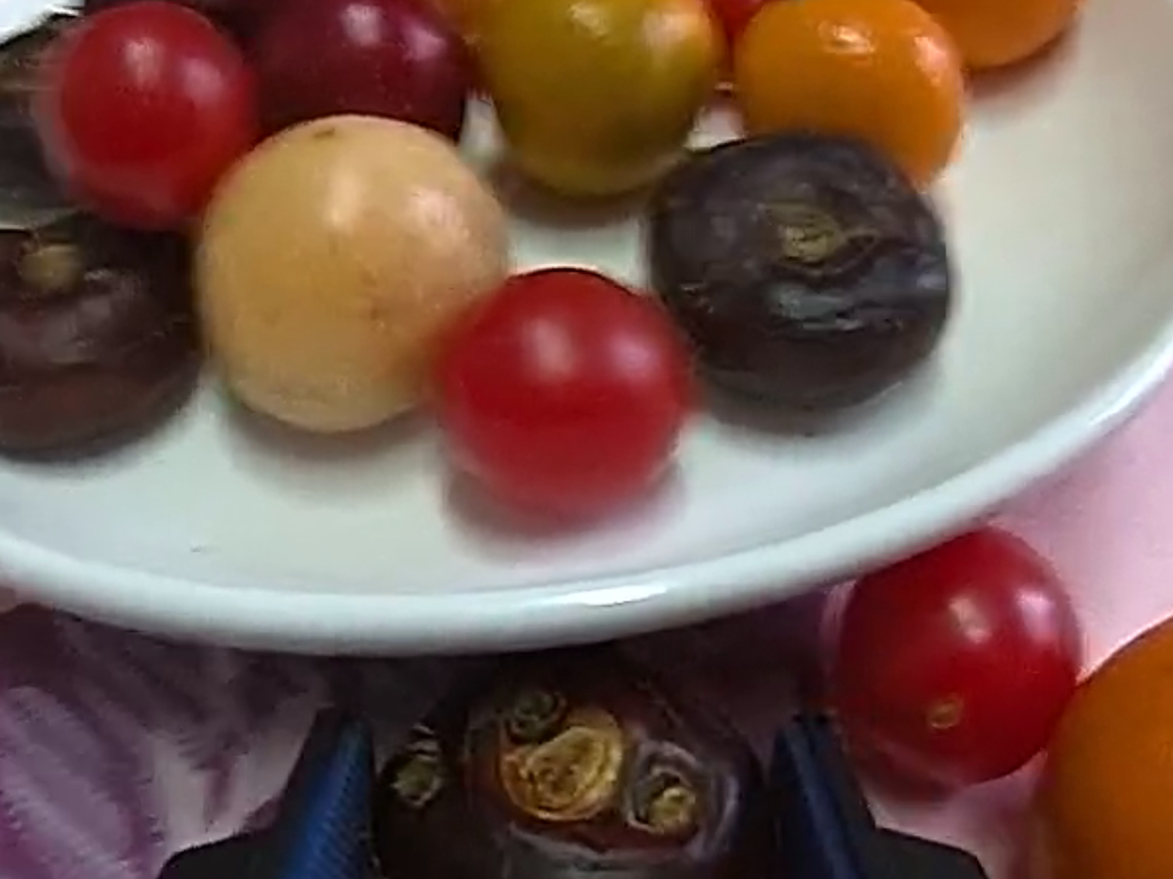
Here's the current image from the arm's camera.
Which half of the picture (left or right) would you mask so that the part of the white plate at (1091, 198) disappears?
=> Right
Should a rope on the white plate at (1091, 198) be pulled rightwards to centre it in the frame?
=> No
